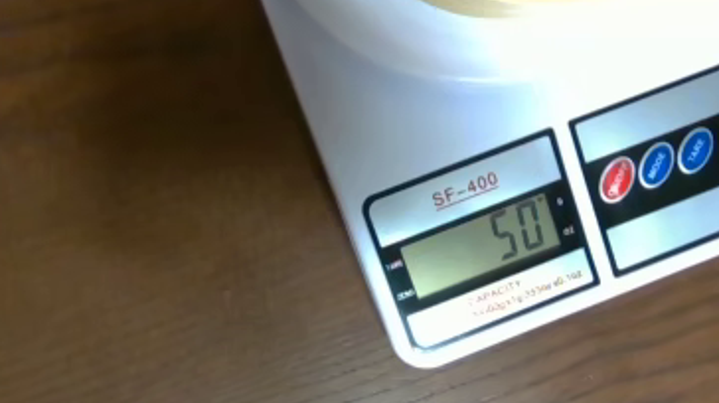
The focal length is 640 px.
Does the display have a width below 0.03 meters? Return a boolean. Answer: True
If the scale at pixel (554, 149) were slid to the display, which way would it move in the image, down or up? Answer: down
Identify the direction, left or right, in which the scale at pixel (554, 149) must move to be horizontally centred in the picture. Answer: left
